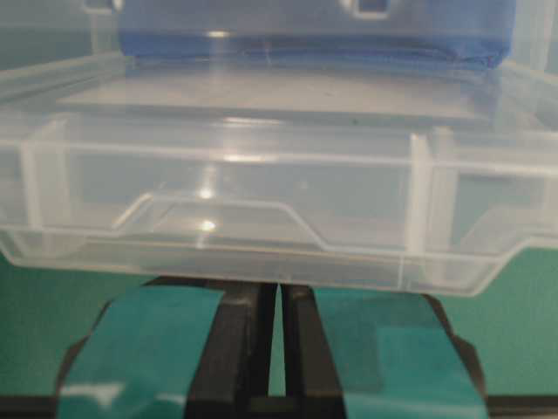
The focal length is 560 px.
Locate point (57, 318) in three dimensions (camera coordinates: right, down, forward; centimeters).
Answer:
(-11.7, 6.2, 30.7)

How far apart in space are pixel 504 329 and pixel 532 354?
0.019 metres

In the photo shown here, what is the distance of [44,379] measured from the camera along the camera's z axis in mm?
321

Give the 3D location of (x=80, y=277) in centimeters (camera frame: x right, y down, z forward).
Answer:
(-10.2, 3.9, 29.9)

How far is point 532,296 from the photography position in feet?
0.866

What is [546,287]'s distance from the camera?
26.2cm

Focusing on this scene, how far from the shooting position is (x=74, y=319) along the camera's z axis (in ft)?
1.004

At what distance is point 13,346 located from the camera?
31.8cm

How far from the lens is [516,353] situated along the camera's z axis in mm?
274

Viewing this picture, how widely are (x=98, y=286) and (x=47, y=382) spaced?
0.242 ft

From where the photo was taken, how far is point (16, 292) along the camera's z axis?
0.308m

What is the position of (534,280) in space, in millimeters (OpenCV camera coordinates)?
(126, 36, 262)

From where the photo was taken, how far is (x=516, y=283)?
10.38 inches

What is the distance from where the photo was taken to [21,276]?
0.306 m
